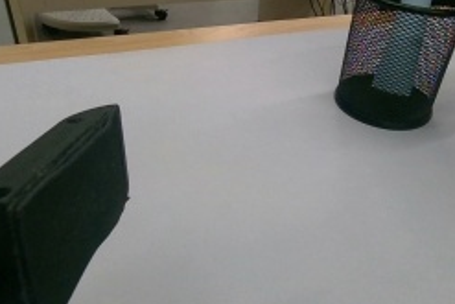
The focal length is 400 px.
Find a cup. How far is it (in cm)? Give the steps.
Location: (404, 35)
Endpoints: (383, 128), (410, 5)
Size in the image = √((410 - 383)² + (128 - 5)²) = 126 px
Physical size ≈ 9.5 cm
Depth = focal length · physical size / size in the image = 400 · 9.5 / 126 = 30.2 cm
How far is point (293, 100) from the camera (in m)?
0.337
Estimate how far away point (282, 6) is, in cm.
182.5
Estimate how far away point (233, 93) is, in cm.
33.8
